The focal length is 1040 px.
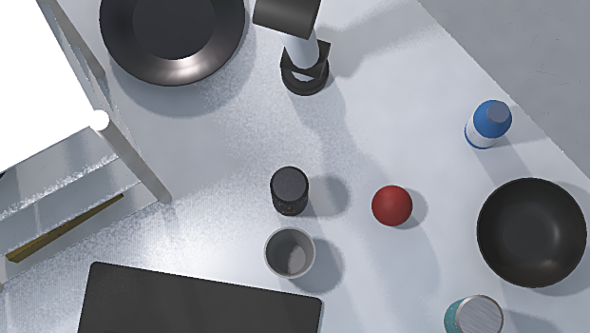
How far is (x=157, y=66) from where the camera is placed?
5.166 ft

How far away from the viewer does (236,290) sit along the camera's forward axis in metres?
1.512

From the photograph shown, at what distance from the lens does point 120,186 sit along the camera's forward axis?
1.372 meters

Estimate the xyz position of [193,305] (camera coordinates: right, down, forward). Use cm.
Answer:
(-14.7, 20.2, 150.8)

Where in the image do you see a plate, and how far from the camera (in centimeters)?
(172, 17), 159.4 centimeters

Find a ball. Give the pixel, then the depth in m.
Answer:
(391, 205), 1.484 m

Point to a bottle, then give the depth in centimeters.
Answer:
(487, 124), 145.2 centimeters

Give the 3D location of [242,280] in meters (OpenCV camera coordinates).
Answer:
(-0.077, 0.167, 1.526)

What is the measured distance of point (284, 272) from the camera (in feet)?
4.999

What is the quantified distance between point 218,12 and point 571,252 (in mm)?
636

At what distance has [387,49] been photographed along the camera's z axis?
158.8cm

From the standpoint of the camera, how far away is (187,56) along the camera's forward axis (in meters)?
1.583

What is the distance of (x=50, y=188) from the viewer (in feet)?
3.935

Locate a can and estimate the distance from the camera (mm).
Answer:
(289,190), 1414 mm

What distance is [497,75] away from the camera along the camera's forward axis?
236.9 centimetres
